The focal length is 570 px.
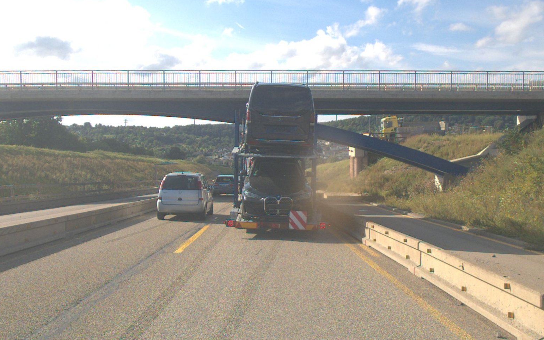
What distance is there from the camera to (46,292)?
7354 millimetres

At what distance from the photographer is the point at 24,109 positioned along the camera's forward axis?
1648 inches

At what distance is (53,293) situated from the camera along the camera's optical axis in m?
7.15

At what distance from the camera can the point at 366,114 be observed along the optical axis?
48982 mm

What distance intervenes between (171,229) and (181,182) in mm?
3136

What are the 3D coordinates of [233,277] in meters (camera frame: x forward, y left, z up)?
(8.51, 0.57, -1.53)

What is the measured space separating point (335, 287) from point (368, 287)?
456mm

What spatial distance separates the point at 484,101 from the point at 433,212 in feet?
76.1

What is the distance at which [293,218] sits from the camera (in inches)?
523

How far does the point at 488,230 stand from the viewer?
1564cm

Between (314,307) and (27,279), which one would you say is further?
(27,279)

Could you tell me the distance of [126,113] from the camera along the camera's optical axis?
47.0 m

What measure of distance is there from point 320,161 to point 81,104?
2932cm

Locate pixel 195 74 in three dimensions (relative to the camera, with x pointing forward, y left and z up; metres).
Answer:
(39.38, 5.27, 6.27)

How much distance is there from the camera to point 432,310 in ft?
21.5

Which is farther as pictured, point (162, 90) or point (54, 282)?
point (162, 90)

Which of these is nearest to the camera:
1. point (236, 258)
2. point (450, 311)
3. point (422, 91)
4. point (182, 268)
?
point (450, 311)

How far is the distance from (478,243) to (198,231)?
7173 mm

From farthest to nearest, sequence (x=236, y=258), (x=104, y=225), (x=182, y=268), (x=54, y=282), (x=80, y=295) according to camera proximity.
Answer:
(x=104, y=225) > (x=236, y=258) > (x=182, y=268) > (x=54, y=282) > (x=80, y=295)

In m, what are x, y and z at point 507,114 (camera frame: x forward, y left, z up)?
(47.04, -19.37, 4.39)

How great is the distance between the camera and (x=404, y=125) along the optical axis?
252ft

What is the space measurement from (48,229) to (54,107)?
105ft
